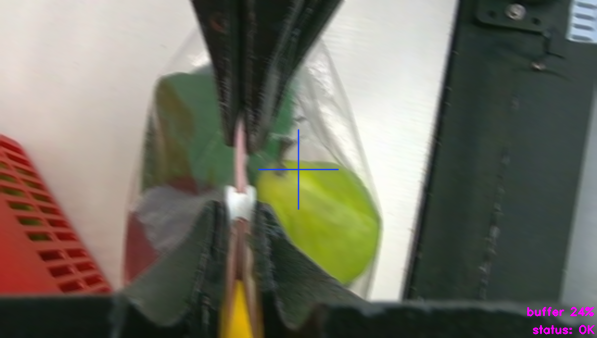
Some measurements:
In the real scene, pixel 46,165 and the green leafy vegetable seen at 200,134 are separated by 328 millimeters, point to point.
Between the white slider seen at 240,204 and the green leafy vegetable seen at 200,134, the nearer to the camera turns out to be the white slider.
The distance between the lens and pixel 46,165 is 451 millimeters.
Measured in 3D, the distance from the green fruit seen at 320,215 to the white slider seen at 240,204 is 67 millimeters.
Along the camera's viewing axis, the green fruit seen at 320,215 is 203 millimeters out.
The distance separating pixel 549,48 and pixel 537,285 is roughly 217 millimeters.
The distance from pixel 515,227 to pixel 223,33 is 394 millimeters.
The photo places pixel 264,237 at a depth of 110 millimeters.
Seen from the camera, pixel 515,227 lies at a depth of 451 millimeters.
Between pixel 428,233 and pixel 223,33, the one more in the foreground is pixel 223,33.
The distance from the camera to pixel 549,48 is 457 millimeters.
